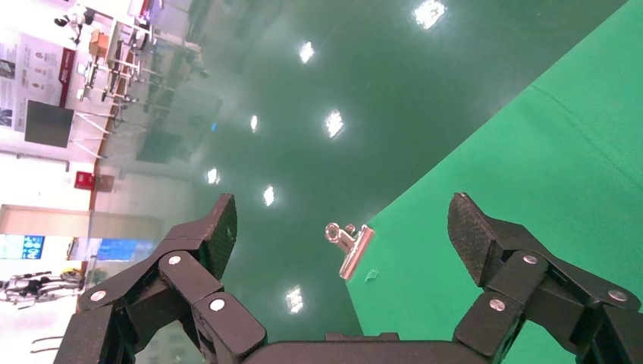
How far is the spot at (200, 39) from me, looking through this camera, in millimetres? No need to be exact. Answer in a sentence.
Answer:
Its depth is about 1060mm.
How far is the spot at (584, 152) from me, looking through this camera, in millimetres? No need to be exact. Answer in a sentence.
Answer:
Its depth is about 254mm.
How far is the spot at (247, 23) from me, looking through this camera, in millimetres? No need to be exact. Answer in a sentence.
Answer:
Its depth is about 782mm.
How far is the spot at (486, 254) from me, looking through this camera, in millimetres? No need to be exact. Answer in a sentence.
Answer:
Its depth is about 120mm.
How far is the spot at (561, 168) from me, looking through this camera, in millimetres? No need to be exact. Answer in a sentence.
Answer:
Its depth is about 265mm.
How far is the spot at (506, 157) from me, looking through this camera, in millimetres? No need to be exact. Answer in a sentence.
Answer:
Its depth is about 299mm.
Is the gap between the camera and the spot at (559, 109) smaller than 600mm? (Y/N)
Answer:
Y
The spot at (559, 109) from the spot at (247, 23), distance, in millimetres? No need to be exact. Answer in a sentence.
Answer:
My estimate is 712mm.
